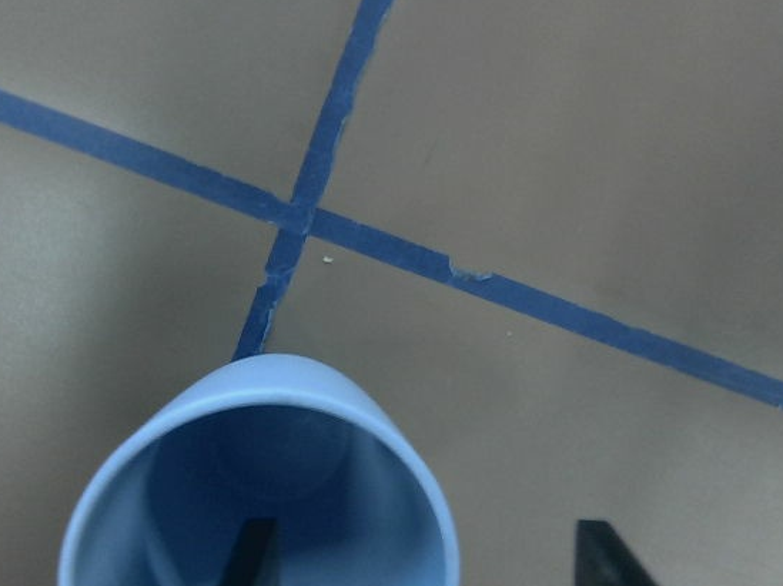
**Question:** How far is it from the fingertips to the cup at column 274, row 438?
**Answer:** 0.084 metres

